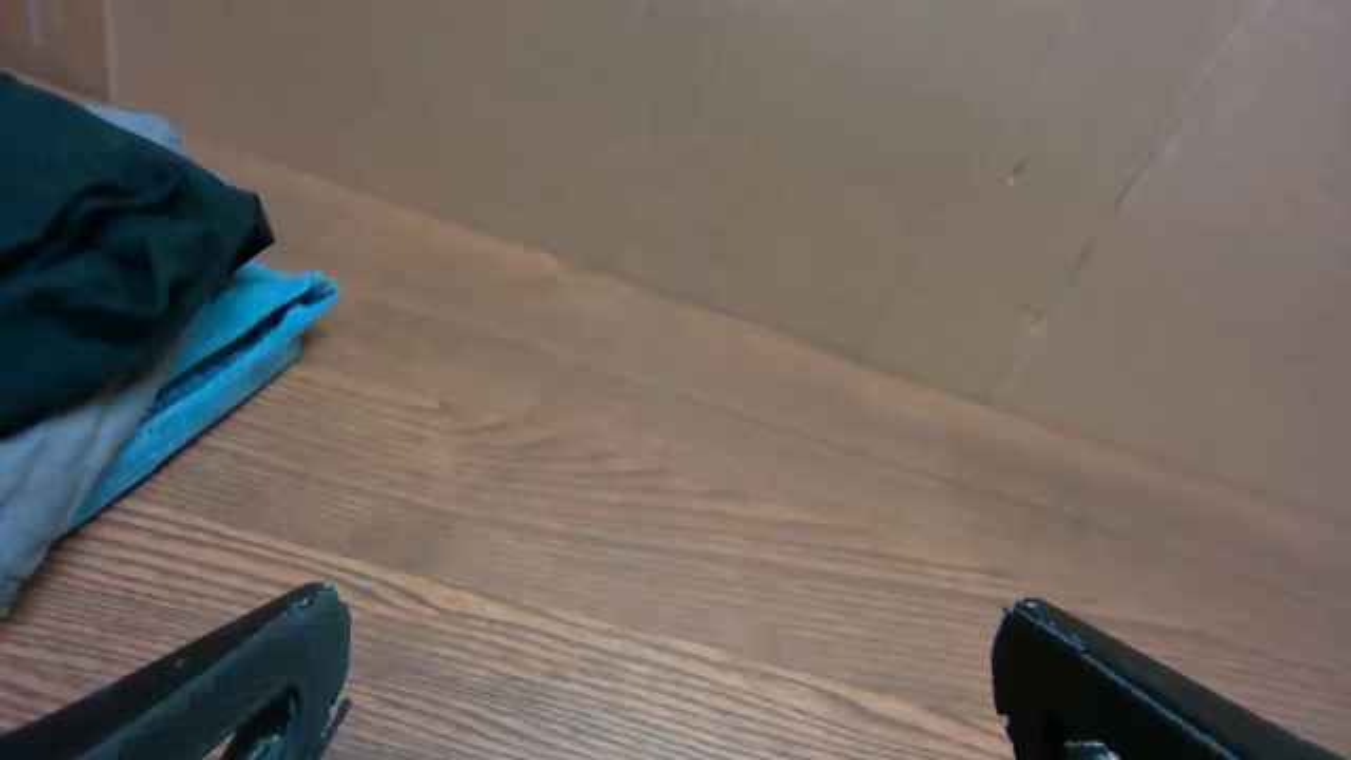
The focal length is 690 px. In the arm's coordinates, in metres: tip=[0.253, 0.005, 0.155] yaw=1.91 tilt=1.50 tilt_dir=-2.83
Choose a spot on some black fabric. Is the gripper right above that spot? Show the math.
Black fabric: pixel (129, 231)
Where the gripper would land: below the picture
Offset right in the picture ≈ -0.185 m
Offset up in the picture ≈ 0.171 m
Picture right, in the arm's axes = (cos(yaw), sin(yaw)) = (cos(1.91), sin(1.91)) = (-0.333, 0.943)
Picture up, in the arm's axes = (-sin(yaw), cos(yaw)) = (-0.943, -0.333)
Move = offset right * picture right + offset up * picture up = -0.185 * (-0.333, 0.943) + 0.171 * (-0.943, -0.333) = (-0.100, -0.231) m
New position = tip + move = (0.253, 0.005) + (-0.100, -0.231) = (0.153, -0.226) m
Length of the move = sqrt((-0.100)^2 + (-0.231)^2) = 0.252 m
Lined up (within 0.02 m)? 0.252 >= 0.02, so no
